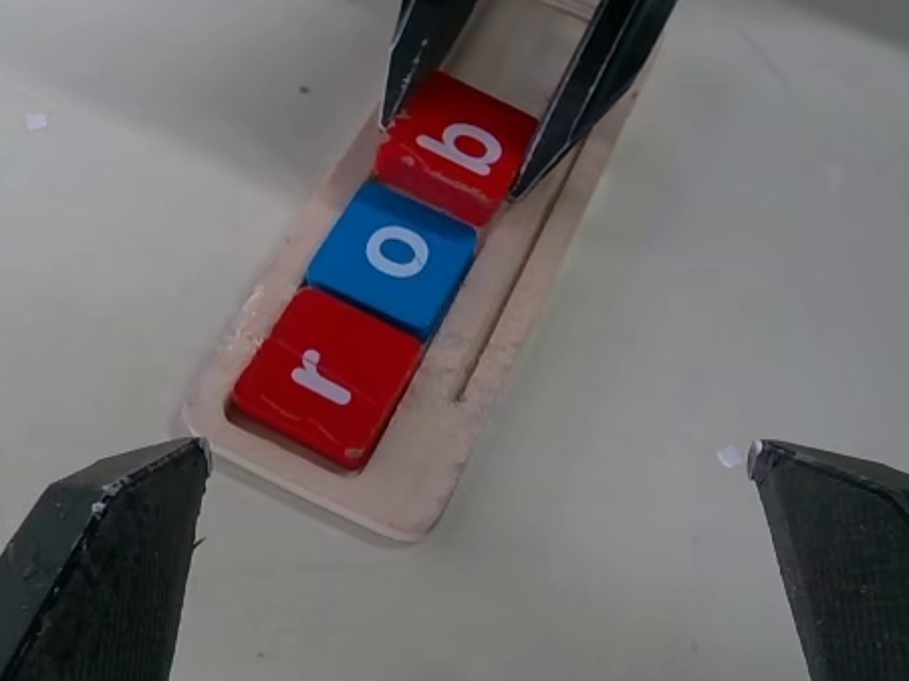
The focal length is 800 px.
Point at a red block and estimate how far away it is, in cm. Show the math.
Position in the image: (452, 154)
Opposite edges: (395, 118), (514, 178)
Apparent span = sqrt((514 - 395)^2 + (178 - 118)^2) = 133 px
Physical span ≈ 3.1 cm
Depth = focal length * physical span / apparent span = 800 * 3.1 / 133 = 18.6 cm
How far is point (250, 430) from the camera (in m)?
0.168
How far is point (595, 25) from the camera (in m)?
0.180
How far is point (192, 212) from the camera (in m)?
0.194
